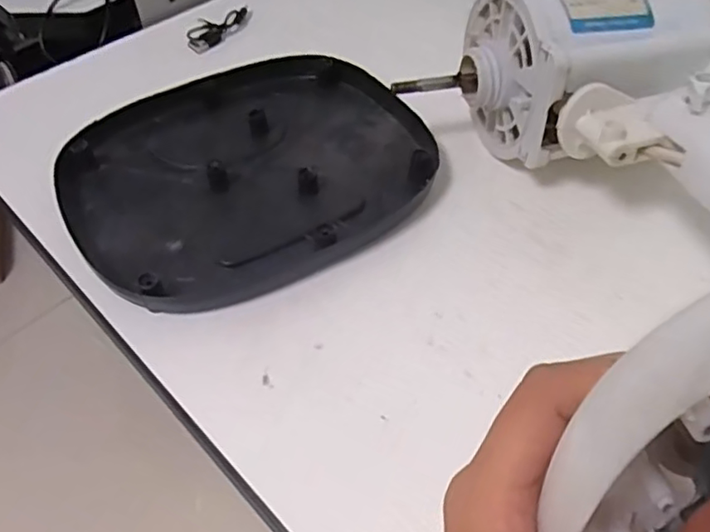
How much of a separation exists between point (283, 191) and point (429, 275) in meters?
0.106

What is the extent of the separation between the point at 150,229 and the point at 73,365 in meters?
1.051

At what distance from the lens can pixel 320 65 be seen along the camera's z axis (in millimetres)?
449

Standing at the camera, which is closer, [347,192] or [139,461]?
[347,192]

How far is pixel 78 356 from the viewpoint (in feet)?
4.199

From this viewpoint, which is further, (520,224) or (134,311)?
(520,224)

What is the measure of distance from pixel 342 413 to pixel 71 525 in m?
1.273

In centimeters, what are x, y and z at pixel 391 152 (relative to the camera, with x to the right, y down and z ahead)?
(2.4, -7.5, 40.3)

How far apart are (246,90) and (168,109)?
60mm

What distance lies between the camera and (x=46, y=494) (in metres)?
1.298

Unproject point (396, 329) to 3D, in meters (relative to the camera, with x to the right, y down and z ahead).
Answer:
(0.023, 0.034, 0.332)

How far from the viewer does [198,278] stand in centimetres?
33.9

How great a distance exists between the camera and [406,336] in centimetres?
33.0

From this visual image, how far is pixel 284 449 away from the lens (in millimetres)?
282

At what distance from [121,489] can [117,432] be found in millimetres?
135

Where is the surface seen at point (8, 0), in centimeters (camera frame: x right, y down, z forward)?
(-32.7, -25.1, 57.8)

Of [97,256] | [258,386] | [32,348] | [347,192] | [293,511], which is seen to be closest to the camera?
[293,511]

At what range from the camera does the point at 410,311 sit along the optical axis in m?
0.340

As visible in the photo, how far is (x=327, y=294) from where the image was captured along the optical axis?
1.120ft

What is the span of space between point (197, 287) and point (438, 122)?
0.207 meters

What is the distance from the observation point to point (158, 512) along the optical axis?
1.418 m

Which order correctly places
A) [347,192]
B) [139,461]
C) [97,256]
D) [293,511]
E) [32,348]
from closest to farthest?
[293,511] < [97,256] < [347,192] < [32,348] < [139,461]

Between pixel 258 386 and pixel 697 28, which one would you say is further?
pixel 697 28
